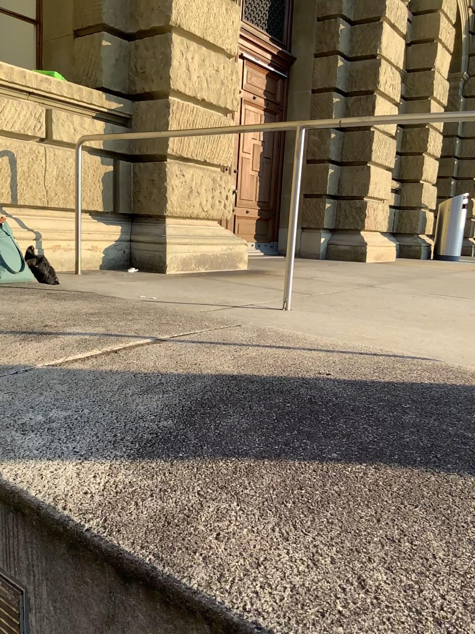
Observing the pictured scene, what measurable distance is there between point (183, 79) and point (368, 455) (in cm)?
429

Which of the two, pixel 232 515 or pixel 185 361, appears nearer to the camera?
pixel 232 515

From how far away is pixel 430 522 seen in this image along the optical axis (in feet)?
2.51

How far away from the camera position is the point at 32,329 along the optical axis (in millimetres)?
1851

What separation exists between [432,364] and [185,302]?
4.58 feet

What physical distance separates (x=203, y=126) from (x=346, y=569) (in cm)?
466

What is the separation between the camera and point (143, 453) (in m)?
0.95

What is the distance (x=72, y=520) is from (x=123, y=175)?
4.31 meters

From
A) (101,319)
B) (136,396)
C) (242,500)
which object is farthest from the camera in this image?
(101,319)

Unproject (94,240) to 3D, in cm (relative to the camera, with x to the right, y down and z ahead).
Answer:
(-119, -58, 438)

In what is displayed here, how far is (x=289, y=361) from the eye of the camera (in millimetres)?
1620

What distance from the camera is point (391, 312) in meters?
3.13

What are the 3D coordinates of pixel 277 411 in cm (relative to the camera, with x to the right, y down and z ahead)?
(9, 23, 118)

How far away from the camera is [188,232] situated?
4.66m

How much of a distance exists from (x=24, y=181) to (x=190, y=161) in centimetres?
150

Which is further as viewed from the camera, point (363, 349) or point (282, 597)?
point (363, 349)

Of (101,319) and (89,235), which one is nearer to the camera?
(101,319)

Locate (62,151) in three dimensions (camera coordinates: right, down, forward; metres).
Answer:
(-1.38, -1.25, 4.14)

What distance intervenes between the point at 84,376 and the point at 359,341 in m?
1.14

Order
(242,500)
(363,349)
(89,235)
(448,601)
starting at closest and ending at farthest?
(448,601) < (242,500) < (363,349) < (89,235)

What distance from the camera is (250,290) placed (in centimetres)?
375

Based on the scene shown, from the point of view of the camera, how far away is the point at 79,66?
459cm

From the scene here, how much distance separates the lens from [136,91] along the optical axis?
15.1 feet
